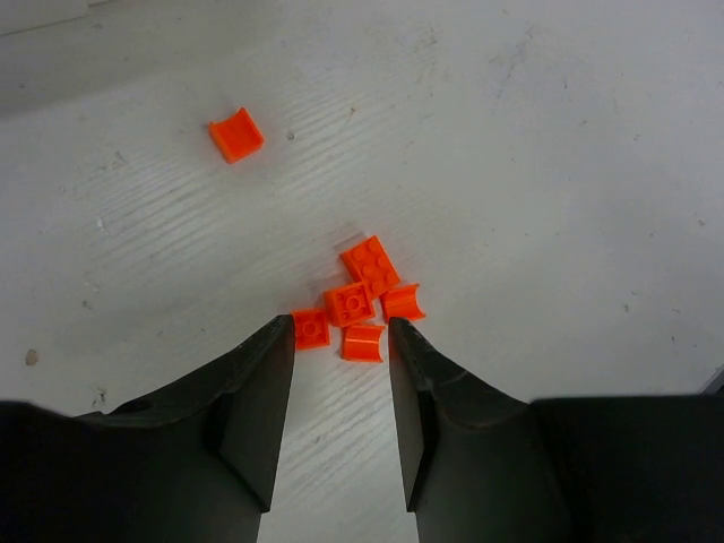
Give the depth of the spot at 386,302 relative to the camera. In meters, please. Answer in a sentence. In this image, the depth of the spot at 386,302 is roughly 0.196 metres.
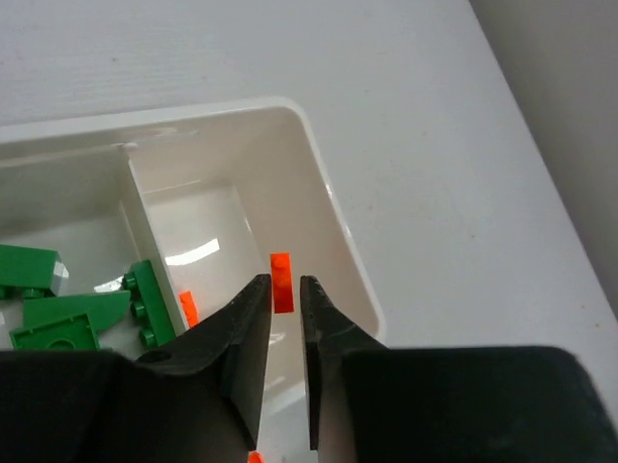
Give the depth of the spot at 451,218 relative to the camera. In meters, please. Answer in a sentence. In this image, the depth of the spot at 451,218 is roughly 0.385 metres.
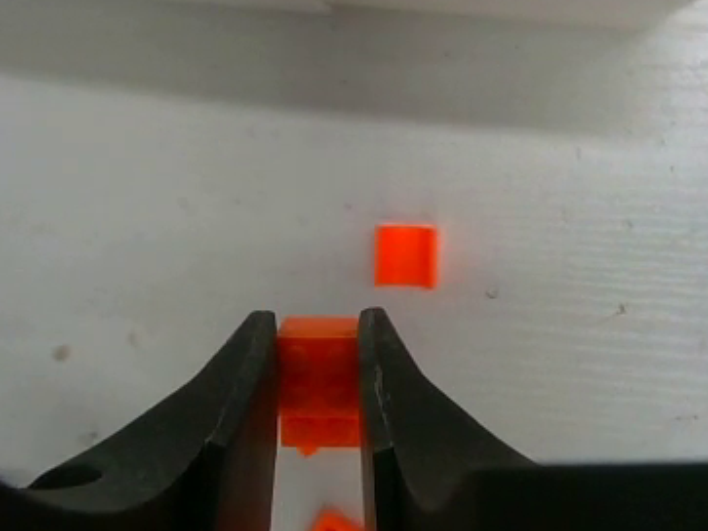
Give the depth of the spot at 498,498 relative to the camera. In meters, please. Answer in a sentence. In this image, the depth of the spot at 498,498 is roughly 0.034 metres.
